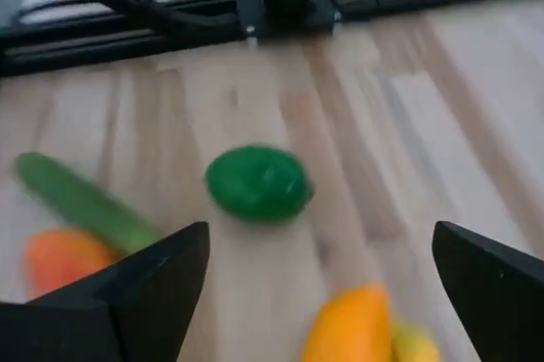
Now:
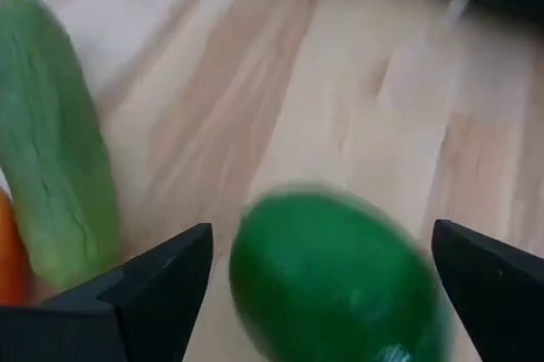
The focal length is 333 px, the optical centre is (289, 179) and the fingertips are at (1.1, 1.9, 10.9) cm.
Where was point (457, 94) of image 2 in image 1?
[277, 85]
